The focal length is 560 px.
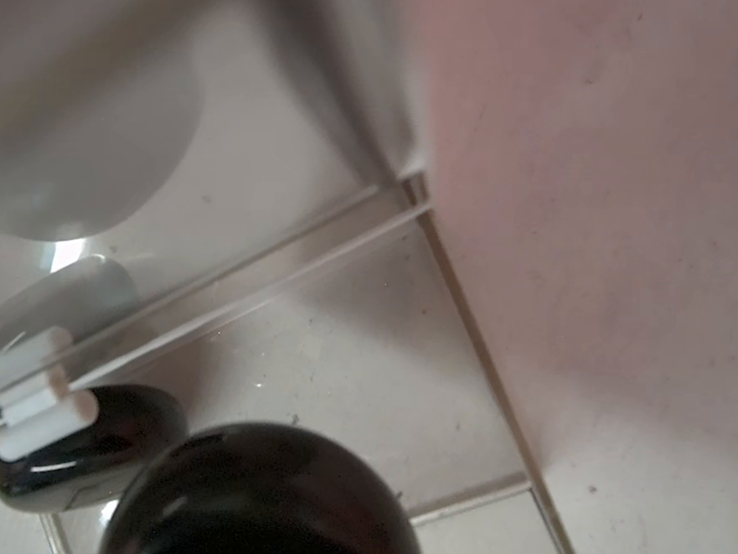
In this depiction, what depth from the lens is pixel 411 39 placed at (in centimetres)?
15.1

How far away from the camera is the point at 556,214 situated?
0.488 ft

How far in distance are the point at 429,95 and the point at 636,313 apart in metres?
0.071

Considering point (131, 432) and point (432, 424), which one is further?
point (432, 424)

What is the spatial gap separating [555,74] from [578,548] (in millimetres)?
110

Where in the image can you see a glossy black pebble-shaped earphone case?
(259,510)

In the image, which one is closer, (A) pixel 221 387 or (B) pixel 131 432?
(B) pixel 131 432

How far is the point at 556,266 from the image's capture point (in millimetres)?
149

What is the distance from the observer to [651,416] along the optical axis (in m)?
0.148

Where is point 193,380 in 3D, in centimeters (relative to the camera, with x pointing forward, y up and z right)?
(16.2, -2.9, -5.3)

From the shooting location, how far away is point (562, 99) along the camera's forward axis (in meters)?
0.148

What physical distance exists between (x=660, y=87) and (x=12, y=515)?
0.223 meters

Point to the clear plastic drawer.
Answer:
(550, 537)

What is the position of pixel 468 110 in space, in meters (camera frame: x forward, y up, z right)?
(0.150, 0.040, 0.024)

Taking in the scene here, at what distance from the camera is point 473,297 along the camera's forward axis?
152mm

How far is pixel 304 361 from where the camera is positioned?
158mm

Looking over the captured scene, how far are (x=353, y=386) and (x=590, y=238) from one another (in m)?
0.069

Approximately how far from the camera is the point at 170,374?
163mm
